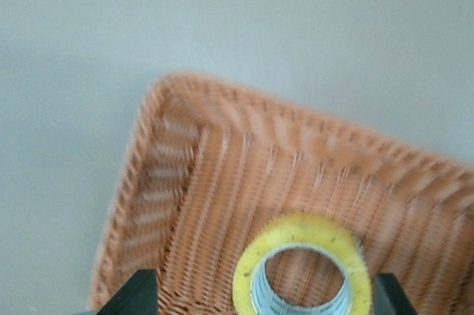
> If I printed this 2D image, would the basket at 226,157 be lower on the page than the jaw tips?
no
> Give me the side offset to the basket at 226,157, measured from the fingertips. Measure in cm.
5.0 centimeters left
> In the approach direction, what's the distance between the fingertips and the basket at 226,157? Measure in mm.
190 millimeters
